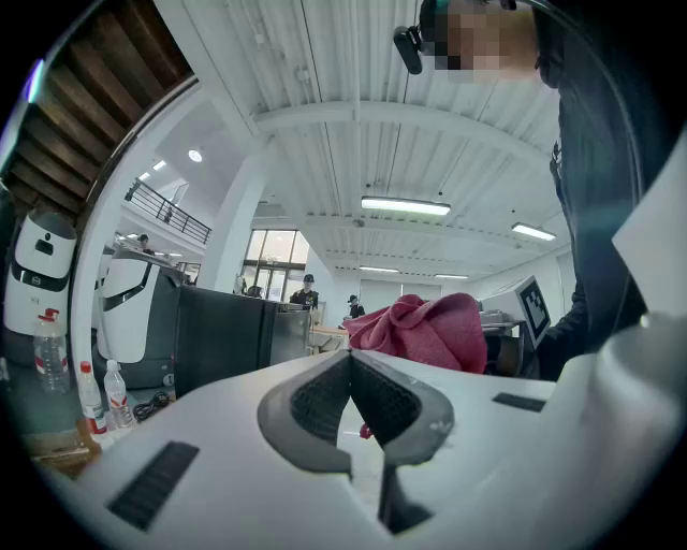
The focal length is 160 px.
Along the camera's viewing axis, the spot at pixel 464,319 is 3.6in out.
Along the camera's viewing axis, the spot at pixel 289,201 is 91.6in out.
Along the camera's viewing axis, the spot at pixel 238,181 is 53.2in out.
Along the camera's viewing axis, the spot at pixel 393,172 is 74.2in out.
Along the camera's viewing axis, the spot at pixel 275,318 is 17.2in out.
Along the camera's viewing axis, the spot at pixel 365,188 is 88.7in out.
